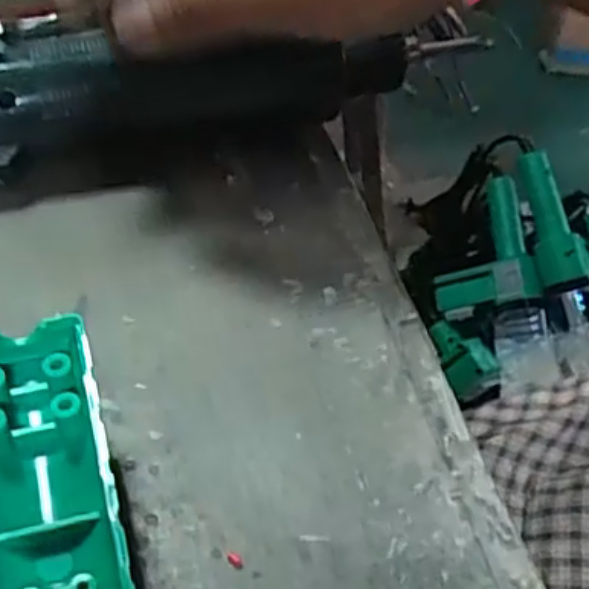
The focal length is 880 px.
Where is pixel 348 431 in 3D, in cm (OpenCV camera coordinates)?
(1.5, 3.7, 24.0)

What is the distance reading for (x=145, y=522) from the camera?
0.723 feet

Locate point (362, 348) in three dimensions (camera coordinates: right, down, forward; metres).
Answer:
(0.020, 0.016, 0.262)

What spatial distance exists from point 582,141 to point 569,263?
2.774ft

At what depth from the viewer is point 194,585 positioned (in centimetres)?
20.8

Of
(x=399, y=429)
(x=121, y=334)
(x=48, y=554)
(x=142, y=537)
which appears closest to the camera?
(x=48, y=554)

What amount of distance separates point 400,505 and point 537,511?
0.188m

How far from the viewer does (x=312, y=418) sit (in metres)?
0.245

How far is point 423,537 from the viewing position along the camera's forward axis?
0.709 ft

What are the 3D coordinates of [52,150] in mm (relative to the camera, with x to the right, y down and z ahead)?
(-89, -53, 324)

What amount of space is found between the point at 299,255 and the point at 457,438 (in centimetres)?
8.8

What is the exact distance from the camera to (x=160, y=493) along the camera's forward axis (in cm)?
22.6

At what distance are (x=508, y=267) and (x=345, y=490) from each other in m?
0.789

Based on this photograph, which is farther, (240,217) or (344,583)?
(240,217)

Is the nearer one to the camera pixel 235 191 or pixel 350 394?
pixel 350 394

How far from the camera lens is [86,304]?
0.282 meters

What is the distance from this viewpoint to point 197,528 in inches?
8.61

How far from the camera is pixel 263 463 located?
9.20 inches

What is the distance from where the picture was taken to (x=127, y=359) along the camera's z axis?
0.261 metres

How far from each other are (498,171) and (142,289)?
84.2 centimetres

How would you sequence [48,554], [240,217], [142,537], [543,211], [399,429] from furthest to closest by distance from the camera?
[543,211] → [240,217] → [399,429] → [142,537] → [48,554]

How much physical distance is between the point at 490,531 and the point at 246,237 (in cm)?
13.3

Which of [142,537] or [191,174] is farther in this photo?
[191,174]
